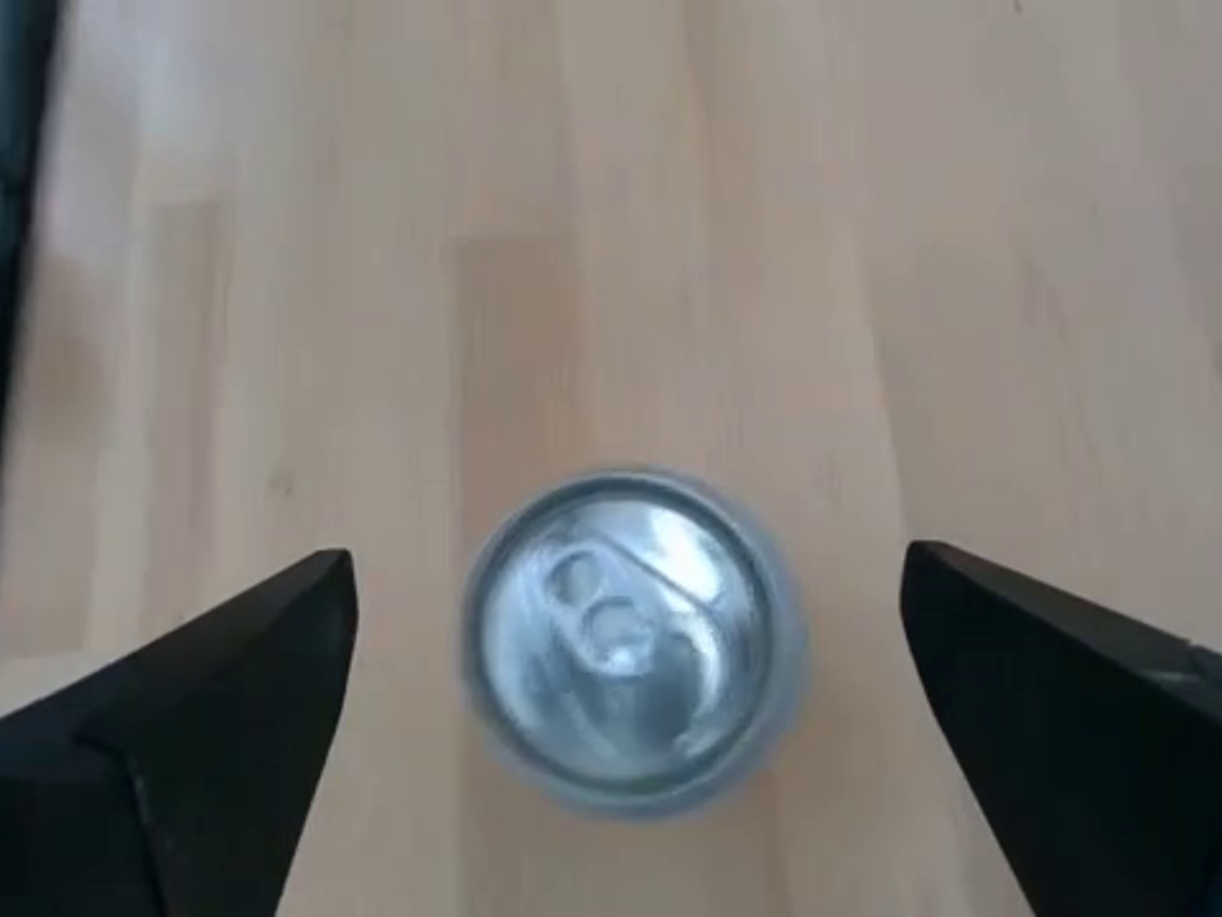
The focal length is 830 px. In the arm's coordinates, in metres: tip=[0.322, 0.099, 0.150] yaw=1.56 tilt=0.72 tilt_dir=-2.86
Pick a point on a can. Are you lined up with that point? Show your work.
Can: pixel (632, 635)
Spot straight below the gripper: (663, 631)
Gap right in the picture ≈ -0.005 m
Gap up in the picture ≈ 0.000 m
Picture right, in the arm's axes = (cos(yaw), sin(yaw)) = (cos(1.56), sin(1.56)) = (0.011, 1.000)
Picture up, in the arm's axes = (-sin(yaw), cos(yaw)) = (-1.000, 0.011)
Move = gap right · picture right + gap up · picture up = -0.005 · (0.011, 1.000) + 0.000 · (-1.000, 0.011) = (0.000, -0.005) m
Target = tip + move = (0.322, 0.099) + (0.000, -0.005) = (0.322, 0.094) m
Distance to move = √(0.000² + (-0.005)²) = 0.005 m
Lined up (within 0.02 m)? 0.005 < 0.02, so yes
